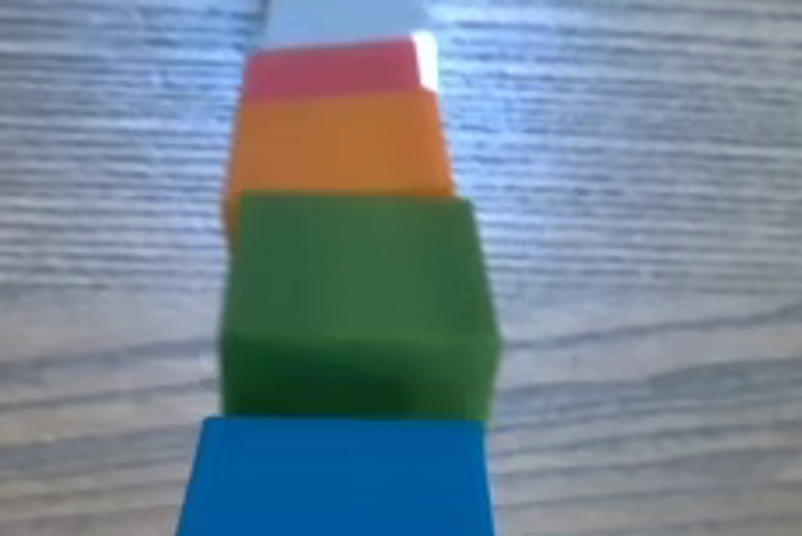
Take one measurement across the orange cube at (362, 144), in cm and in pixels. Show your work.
Physical size ≈ 2.6 cm
Endpoints: (229, 172), (441, 128)
Apparent size = √((441 - 229)² + (172 - 128)²) = 217 px
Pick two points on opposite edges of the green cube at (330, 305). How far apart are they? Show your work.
Physical size ≈ 2.5 cm
Endpoints: (226, 303), (492, 309)
Apparent size = √((492 - 226)² + (309 - 303)²) = 266 px
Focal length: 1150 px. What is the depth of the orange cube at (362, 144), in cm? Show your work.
Distance = focal length × physical size / apparent size = 1150 × 2.6 / 217 = 13.8 cm
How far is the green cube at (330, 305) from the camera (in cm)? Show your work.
Distance = focal length × physical size / apparent size = 1150 × 2.5 / 266 = 10.8 cm
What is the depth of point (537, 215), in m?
0.216
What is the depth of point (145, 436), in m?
0.242
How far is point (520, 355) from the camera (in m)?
0.233
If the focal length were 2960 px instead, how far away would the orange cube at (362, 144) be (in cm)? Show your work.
Distance = focal length × physical size / apparent size = 2960 × 2.6 / 217 = 35.5 cm
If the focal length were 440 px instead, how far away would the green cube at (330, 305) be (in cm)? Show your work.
Distance = focal length × physical size / apparent size = 440 × 2.5 / 266 = 4.1 cm
